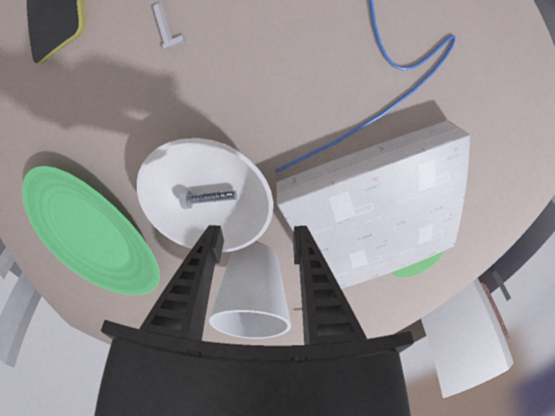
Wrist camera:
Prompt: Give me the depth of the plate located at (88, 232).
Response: about 21.9cm

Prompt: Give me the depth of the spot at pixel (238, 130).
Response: about 15.5cm

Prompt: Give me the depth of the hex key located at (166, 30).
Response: about 10.0cm

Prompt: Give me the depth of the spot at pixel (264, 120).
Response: about 15.1cm

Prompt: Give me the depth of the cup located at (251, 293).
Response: about 17.5cm

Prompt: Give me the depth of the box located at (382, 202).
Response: about 16.0cm

